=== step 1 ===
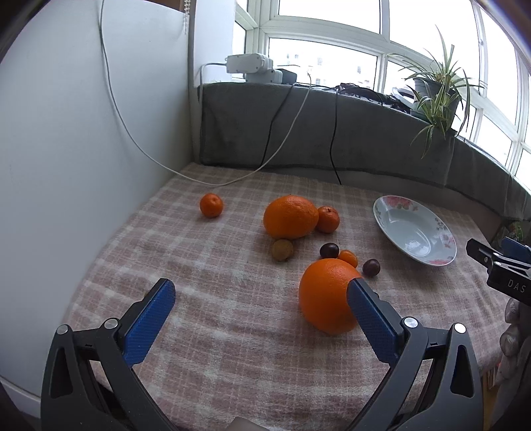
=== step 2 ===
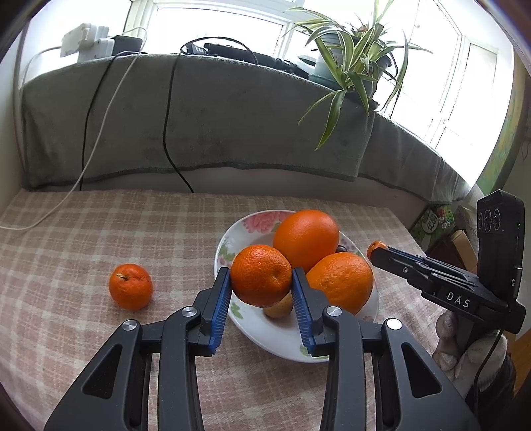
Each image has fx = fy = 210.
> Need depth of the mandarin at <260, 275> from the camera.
around 4.0 inches
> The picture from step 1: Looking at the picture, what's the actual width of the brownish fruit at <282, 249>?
around 1.1 inches
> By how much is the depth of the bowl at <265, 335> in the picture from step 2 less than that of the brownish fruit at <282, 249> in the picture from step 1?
4.1 inches
